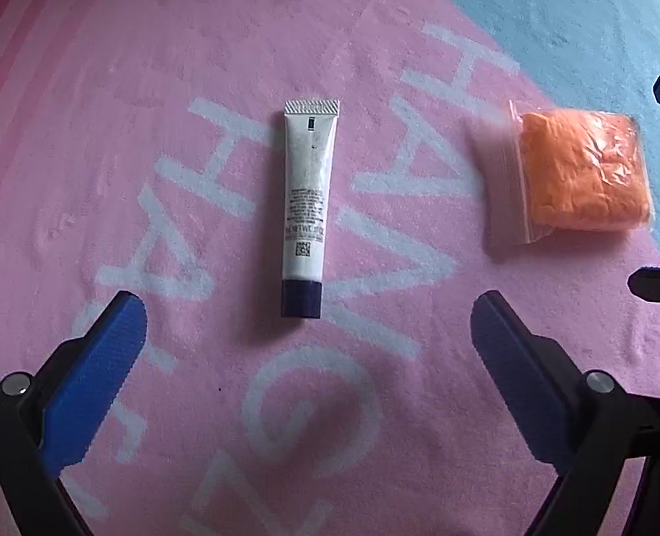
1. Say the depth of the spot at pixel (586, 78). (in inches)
6 in
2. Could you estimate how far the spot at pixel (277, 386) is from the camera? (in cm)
14 cm
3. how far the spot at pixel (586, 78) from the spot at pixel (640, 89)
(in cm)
4 cm
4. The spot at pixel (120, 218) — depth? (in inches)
6 in
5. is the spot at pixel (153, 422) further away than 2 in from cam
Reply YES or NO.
YES
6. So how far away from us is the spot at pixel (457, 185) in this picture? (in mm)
142 mm
